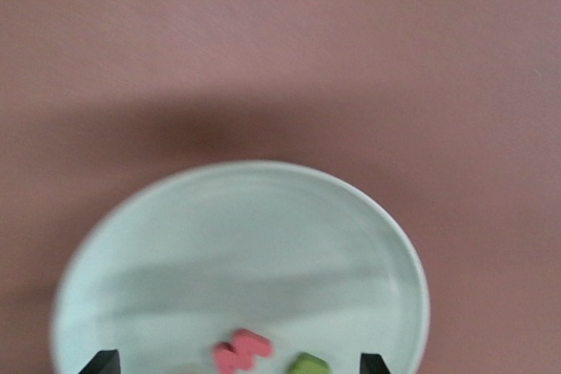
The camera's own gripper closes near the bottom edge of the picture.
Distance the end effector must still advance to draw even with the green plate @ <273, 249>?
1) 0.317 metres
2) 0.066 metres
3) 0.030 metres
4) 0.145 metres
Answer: 2
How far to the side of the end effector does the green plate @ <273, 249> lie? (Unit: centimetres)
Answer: 1.3 centimetres right
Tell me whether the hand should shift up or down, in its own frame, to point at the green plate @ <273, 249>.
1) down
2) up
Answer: 2
